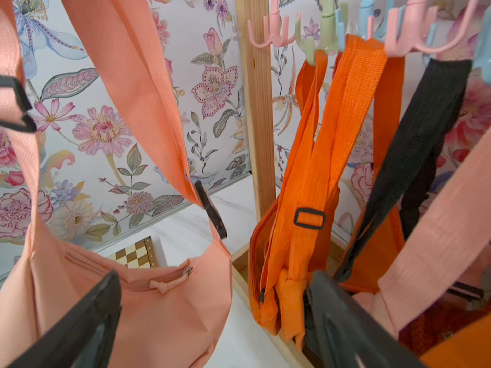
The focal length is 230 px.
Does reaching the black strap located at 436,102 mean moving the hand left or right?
Right for the black strap located at 436,102.
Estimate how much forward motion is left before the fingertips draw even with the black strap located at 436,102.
The black strap located at 436,102: 0.118 metres.
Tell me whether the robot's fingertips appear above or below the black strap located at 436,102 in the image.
The robot's fingertips appear below the black strap located at 436,102 in the image.
